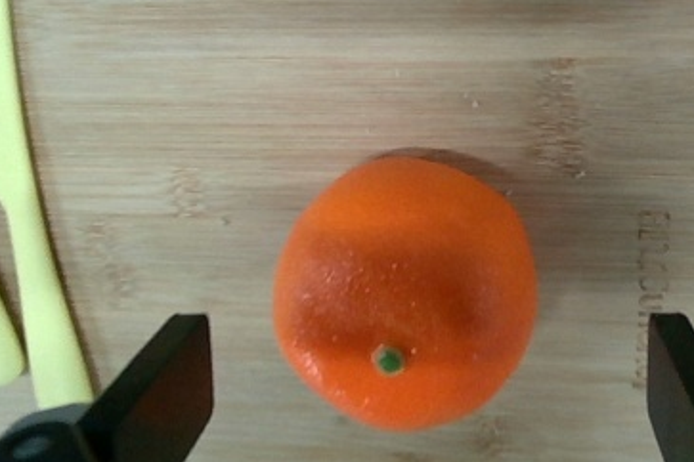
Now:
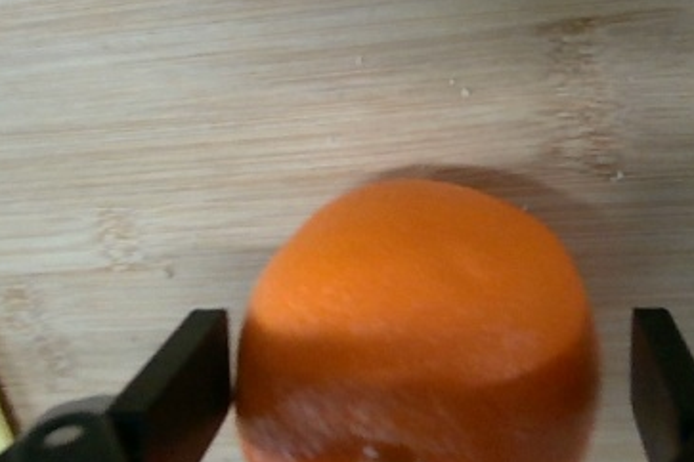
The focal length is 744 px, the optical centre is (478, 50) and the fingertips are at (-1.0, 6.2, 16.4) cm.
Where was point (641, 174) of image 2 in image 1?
[597, 174]
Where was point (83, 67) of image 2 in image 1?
[176, 58]
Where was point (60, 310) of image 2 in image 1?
[130, 244]
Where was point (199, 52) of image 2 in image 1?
[273, 55]
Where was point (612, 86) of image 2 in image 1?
[583, 109]
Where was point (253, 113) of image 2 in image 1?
[309, 105]
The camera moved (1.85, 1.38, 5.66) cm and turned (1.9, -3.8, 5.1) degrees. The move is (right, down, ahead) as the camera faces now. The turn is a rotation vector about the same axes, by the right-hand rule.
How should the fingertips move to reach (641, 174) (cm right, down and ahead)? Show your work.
Match in image 1: (597, 174)
Lens distortion: small
Without the rotation = (597, 174) rotated by (-1.9, 3.8, -5.1) degrees = (661, 188)
Parallax in x = 661 - 641 = 20 px
Pixels from centre = 661 - 478 = 183 px
Depth = (focal length × move right - pixels from centre × move ahead) / parallax = (744 × 1.85 - 183 × 5.66) / 20 = (1376.4 - 1035.78) / 20 = 340.62 / 20 = 17.0 cm
Right of the camera = (x - centre x) × depth / focal length = (641 - 478) × 17.0 / 744 = 3.7 cm
Down from the camera = (y - centre y) × depth / focal length = (174 - 50) × 17.0 / 744 = 2.8 cm
Offset = (right, down, depth) - fingertips = (3.7, 2.8, 17.0) - (-1.0, 6.2, 16.4) = (4.7, -3.4, 0.6) cm
Is that point where the fingertips would close? no
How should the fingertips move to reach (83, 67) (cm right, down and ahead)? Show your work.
Match in image 1: (176, 58)
Lens distortion: small
Without the rotation = (176, 58) rotated by (-1.9, 3.8, -5.1) degrees = (235, 106)
Parallax in x = 235 - 83 = 152 px
Pixels from centre = 235 - 478 = -243 px
Depth = (focal length × move right - pixels from centre × move ahead) / parallax = (744 × 1.85 - (-243) × 5.66) / 152 = (1376.4 - (-1375.38)) / 152 = 2751.78 / 152 = 18.1 cm
Right of the camera = (x - centre x) × depth / focal length = (83 - 478) × 18.1 / 744 = -9.6 cm
Down from the camera = (y - centre y) × depth / focal length = (67 - 50) × 18.1 / 744 = 0.4 cm
Offset = (right, down, depth) - fingertips = (-9.6, 0.4, 18.1) - (-1.0, 6.2, 16.4) = (-8.6, -5.8, 1.7) cm
Is that point where the fingertips would close? no
